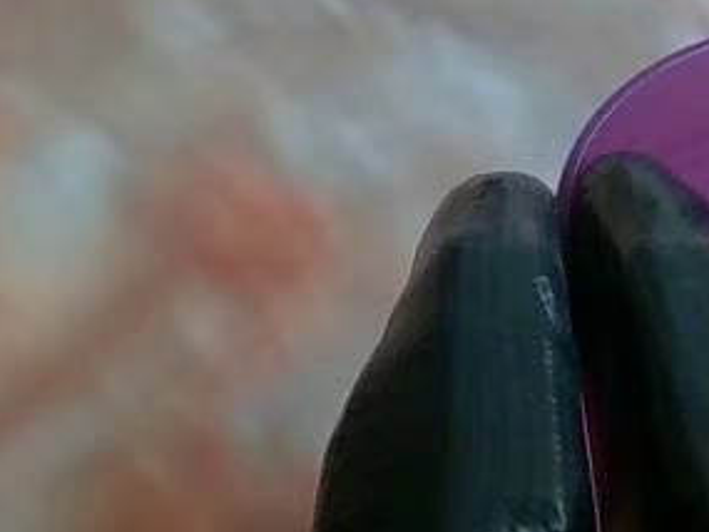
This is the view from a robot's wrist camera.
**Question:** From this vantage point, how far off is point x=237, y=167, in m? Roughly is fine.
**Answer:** about 0.27 metres

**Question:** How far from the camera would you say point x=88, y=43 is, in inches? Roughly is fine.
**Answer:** about 12 inches

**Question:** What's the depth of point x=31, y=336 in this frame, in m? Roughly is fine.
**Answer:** about 0.24 metres

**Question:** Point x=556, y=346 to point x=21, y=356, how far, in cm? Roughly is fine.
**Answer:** about 19 centimetres

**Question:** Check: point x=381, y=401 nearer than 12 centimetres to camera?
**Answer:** yep

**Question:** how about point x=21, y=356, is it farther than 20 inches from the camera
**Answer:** nope

